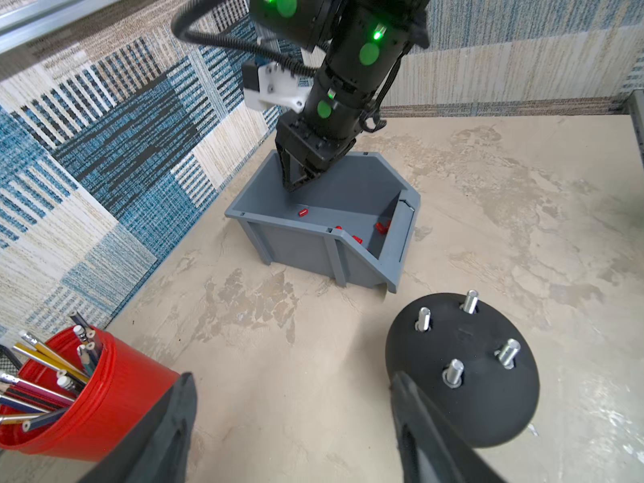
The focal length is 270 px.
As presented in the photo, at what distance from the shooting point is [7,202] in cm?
33.9

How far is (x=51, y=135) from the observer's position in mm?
368

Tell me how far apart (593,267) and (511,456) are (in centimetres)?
22.8

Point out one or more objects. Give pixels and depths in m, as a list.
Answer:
- red pencil cup [97, 401]: 0.229 m

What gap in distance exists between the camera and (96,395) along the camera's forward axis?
0.228 meters

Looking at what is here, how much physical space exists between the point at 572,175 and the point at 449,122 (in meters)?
0.233

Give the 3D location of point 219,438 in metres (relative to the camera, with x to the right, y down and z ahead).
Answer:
(-0.122, 0.219, 0.317)

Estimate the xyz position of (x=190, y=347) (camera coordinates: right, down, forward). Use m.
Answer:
(-0.202, 0.151, 0.400)

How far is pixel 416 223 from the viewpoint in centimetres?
44.9

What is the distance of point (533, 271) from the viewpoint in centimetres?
36.3

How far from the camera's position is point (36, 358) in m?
0.247

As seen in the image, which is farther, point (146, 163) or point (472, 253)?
point (146, 163)

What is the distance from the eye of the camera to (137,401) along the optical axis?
0.881ft

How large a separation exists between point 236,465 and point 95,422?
0.152 metres

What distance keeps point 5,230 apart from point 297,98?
0.447 meters

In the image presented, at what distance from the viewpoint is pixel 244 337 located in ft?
1.285

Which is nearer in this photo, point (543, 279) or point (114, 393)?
point (114, 393)

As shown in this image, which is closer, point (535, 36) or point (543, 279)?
point (543, 279)
